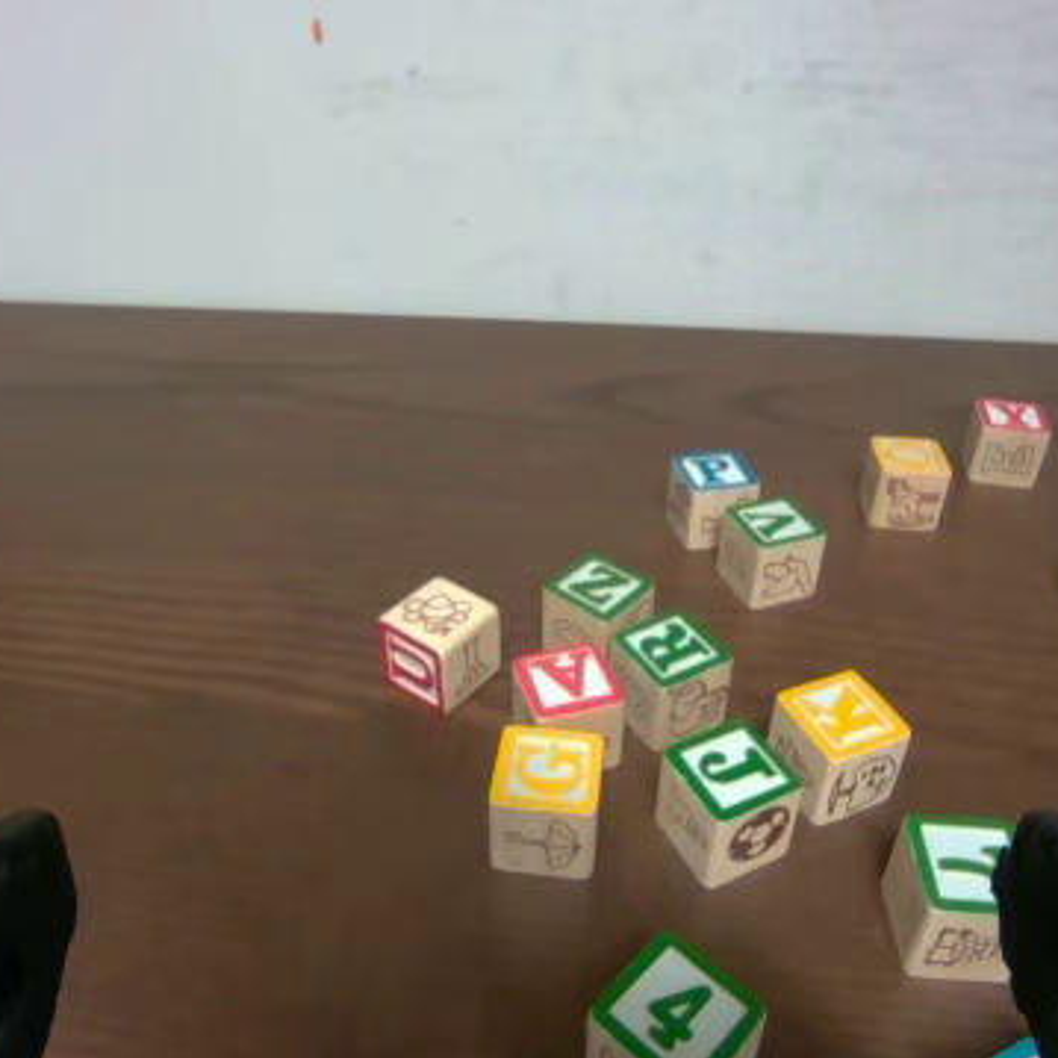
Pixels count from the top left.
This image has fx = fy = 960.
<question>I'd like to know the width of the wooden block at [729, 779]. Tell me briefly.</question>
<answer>About 4.0 cm.</answer>
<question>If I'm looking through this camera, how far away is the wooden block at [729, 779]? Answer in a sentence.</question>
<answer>Its depth is about 26.9 cm.</answer>
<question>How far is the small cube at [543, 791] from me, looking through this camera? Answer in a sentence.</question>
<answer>It's about 26.4 cm away.</answer>
